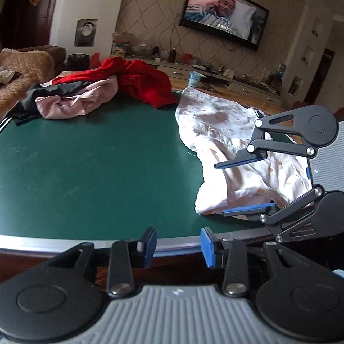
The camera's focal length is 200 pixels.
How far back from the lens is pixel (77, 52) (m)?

1.821

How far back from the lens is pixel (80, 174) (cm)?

27.1

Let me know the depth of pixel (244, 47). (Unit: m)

2.172

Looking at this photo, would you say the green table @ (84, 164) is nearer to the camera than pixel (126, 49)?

Yes.

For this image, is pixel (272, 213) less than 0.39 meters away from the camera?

Yes.

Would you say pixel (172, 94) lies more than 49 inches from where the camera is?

No.

